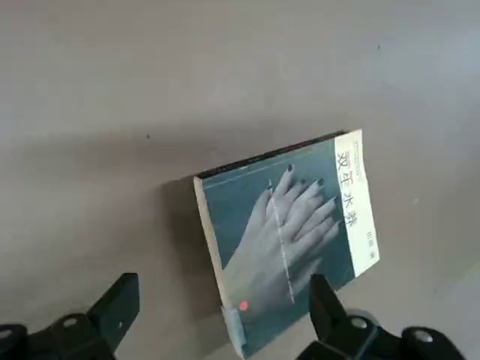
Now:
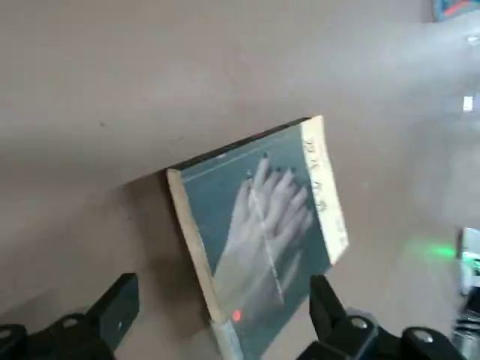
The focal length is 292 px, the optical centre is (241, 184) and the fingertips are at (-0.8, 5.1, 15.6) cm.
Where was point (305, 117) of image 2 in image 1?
[340, 132]
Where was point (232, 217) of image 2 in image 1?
[248, 221]
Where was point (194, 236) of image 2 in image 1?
[211, 234]
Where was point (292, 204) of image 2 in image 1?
[316, 214]
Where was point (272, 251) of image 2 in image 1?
[287, 255]
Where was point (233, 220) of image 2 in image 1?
[249, 224]
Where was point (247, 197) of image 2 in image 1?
[266, 205]
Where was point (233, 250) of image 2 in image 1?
[246, 249]
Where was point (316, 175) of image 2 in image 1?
[347, 188]
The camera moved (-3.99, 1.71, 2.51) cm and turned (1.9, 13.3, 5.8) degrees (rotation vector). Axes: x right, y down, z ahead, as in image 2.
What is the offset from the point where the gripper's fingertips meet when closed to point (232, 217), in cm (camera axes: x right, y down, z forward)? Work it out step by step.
Match in image 1: (248, 221)
Lens distortion: small
Corrected for the turn = (248, 221) rotated by (-1.9, -13.3, -5.8) degrees = (184, 234)
Disparity in x = 184 - 232 = -48 px
Pixels from centre = 184 - 241 = -57 px
Depth = (focal length * move right - pixels from centre * move ahead) / disparity = (292 * (-3.99) - (-57) * 2.51) / (-48) = (-1165.08 - (-143.07)) / (-48) = -1022.01 / (-48) = 21.3 cm
Right of the camera = (x - centre x) * depth / focal length = (232 - 241) * 21.3 / 292 = -0.7 cm
Down from the camera = (y - centre y) * depth / focal length = (217 - 184) * 21.3 / 292 = 2.4 cm
Offset = (right, down, depth) - fingertips = (-0.7, 2.4, 21.3) - (-0.8, 5.1, 15.6) = (0.1, -2.7, 5.7) cm
Between the fingers? no
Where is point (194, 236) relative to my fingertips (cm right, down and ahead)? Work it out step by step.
Match in image 1: (211, 234)
Lens distortion: small
Corrected for the turn = (211, 234) rotated by (-1.9, -13.3, -5.8) degrees = (145, 253)
Disparity in x = 145 - 194 = -49 px
Pixels from centre = 145 - 241 = -96 px
Depth = (focal length * move right - pixels from centre * move ahead) / disparity = (292 * (-3.99) - (-96) * 2.51) / (-49) = (-1165.08 - (-240.96)) / (-49) = -924.12 / (-49) = 18.9 cm
Right of the camera = (x - centre x) * depth / focal length = (194 - 241) * 18.9 / 292 = -3.0 cm
Down from the camera = (y - centre y) * depth / focal length = (236 - 184) * 18.9 / 292 = 3.4 cm
Offset = (right, down, depth) - fingertips = (-3.0, 3.4, 18.9) - (-0.8, 5.1, 15.6) = (-2.2, -1.7, 3.3) cm
Between the fingers? no
